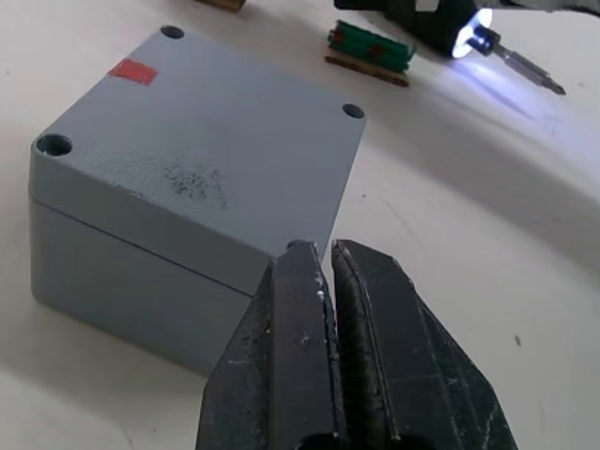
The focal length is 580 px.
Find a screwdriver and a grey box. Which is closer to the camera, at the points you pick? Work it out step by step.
Screwdriver: at (485, 40), depth ≈ 36.8 cm
Grey box: at (184, 174), depth ≈ 13.8 cm
Depths: 13.8 < 36.8
Closer: grey box
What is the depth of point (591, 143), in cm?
35.7
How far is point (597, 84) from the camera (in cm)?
43.3
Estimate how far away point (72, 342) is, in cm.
15.6
